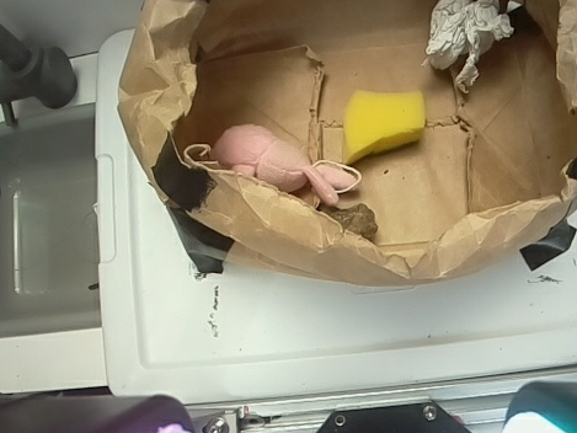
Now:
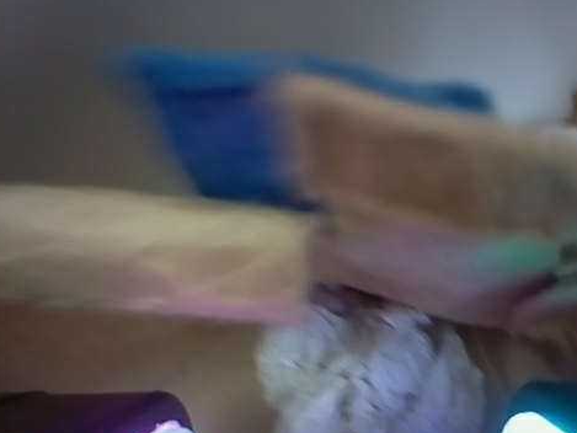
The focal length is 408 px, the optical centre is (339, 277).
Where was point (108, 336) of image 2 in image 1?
[367, 9]
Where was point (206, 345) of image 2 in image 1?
[403, 25]
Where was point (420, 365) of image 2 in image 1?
[493, 14]
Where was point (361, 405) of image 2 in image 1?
[470, 21]
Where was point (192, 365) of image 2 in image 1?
[396, 31]
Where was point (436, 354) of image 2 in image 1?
[499, 14]
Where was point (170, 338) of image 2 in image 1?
[390, 18]
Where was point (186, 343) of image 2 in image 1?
[396, 22]
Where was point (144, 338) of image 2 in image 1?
[380, 15]
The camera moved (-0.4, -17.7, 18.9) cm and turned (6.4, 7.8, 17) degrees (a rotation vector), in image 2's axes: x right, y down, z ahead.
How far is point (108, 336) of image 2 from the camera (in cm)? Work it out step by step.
Match in image 1: (367, 9)
Lens distortion: too large to triangulate
Depth by eye ≈ 12.2 cm
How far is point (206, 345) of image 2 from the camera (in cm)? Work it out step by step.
Match in image 1: (403, 25)
Lens distortion: too large to triangulate
Depth by eye ≈ 12.8 cm
